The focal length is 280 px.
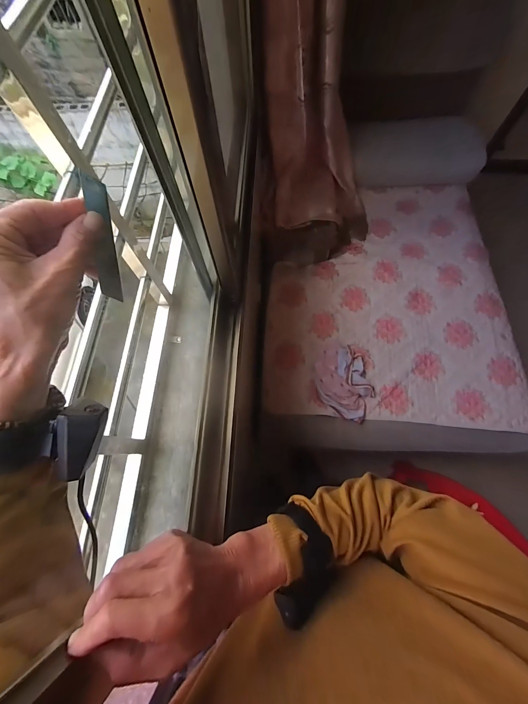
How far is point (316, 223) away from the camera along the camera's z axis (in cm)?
125.5

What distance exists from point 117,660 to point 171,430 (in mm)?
456

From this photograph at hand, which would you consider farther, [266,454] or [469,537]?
[266,454]

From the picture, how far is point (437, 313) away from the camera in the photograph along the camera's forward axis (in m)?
1.210

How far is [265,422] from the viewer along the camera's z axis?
1.073 meters

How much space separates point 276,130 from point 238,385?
3.367ft

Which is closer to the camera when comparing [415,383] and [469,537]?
[469,537]

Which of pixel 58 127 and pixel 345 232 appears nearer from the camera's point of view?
pixel 58 127

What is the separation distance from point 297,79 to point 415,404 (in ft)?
3.991

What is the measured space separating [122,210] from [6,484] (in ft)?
1.531

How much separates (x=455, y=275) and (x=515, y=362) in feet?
1.484

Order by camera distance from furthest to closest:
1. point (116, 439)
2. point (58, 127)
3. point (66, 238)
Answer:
1. point (116, 439)
2. point (58, 127)
3. point (66, 238)

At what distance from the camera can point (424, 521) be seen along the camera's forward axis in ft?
0.934

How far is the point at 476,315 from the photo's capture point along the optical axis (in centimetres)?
118.4

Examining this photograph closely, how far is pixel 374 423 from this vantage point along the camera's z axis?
3.467 ft

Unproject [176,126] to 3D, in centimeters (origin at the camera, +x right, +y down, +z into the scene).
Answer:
(-9.9, -25.5, 31.2)

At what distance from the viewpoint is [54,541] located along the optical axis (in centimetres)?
25.5

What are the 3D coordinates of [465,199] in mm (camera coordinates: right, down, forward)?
(1091, -825, 1496)

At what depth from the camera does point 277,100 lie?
100.9cm

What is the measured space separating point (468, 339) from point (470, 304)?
158 millimetres

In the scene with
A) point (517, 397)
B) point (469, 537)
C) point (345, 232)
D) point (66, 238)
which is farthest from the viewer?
point (345, 232)

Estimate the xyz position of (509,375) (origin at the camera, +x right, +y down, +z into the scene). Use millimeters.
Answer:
(971, 93, 1092)

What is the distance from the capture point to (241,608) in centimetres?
23.5
